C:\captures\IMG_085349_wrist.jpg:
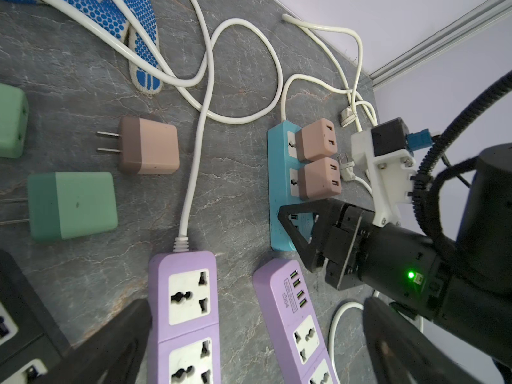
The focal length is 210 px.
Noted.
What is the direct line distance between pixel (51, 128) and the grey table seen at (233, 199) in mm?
roughly 167 mm
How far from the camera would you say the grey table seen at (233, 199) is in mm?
Somewhere near 252 mm.
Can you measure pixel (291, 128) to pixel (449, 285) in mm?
About 215 mm, straight-line.
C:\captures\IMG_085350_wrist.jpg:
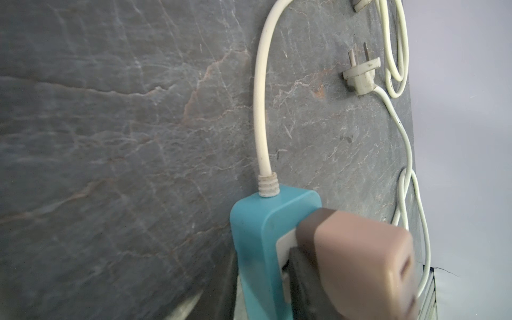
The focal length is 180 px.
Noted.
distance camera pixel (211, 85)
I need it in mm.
Roughly 103 mm.
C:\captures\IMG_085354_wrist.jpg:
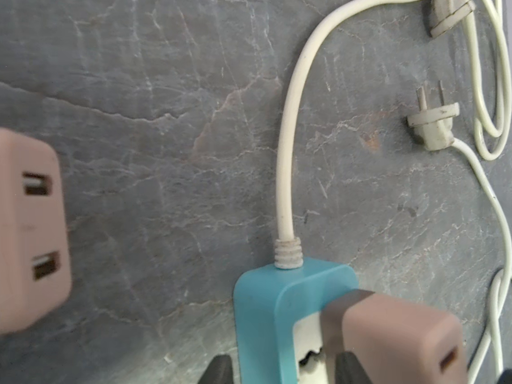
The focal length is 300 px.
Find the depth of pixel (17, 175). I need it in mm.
About 69 mm from the camera.
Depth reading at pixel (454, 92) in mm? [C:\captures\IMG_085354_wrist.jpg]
Its depth is about 272 mm.
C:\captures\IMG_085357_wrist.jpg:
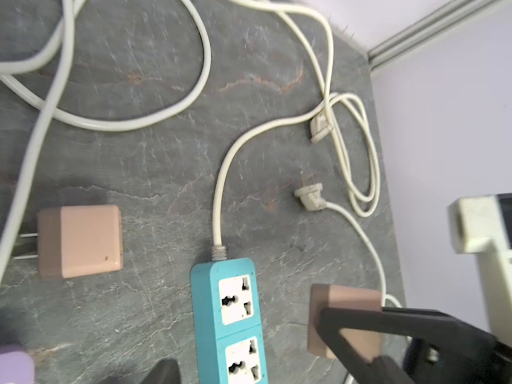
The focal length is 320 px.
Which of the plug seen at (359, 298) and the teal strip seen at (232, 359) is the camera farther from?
The teal strip.
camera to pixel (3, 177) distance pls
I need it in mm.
Roughly 212 mm.
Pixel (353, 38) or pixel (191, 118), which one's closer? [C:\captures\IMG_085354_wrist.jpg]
The nearer one is pixel (191, 118).
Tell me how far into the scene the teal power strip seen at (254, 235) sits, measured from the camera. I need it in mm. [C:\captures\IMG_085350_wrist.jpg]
About 88 mm from the camera.
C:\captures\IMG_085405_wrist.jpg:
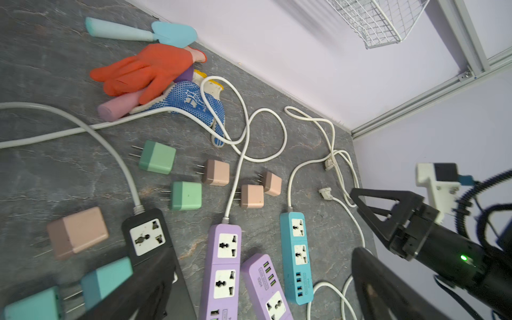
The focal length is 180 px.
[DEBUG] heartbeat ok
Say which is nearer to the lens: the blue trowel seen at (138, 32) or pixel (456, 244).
Looks like pixel (456, 244).
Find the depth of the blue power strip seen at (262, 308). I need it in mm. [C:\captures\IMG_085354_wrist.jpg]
116 mm from the camera.
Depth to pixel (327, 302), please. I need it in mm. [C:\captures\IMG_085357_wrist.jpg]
196 mm.
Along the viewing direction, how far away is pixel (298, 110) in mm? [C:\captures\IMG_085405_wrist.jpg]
Maybe 600 mm.
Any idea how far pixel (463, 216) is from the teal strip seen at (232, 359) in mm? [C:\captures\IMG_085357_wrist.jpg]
Just about 195 mm.
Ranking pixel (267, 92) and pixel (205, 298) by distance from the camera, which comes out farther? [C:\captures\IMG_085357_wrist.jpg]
Looks like pixel (267, 92).
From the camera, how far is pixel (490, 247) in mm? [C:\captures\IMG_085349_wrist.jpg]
121 mm or so.
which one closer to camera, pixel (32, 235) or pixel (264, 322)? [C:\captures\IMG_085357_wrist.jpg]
Pixel (32, 235) is nearer.
